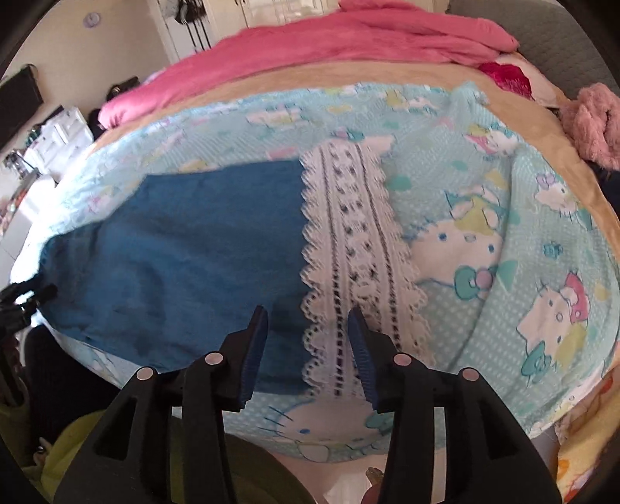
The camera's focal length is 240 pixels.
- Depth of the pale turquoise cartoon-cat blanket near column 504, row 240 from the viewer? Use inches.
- 5.6 in
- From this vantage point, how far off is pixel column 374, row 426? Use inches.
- 4.6 in
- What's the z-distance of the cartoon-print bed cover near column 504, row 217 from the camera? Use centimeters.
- 15.7 cm
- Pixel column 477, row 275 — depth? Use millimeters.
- 136 mm
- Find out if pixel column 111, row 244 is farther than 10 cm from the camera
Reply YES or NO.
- YES
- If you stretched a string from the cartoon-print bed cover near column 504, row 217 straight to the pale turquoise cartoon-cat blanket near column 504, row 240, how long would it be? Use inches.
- 1.2 in
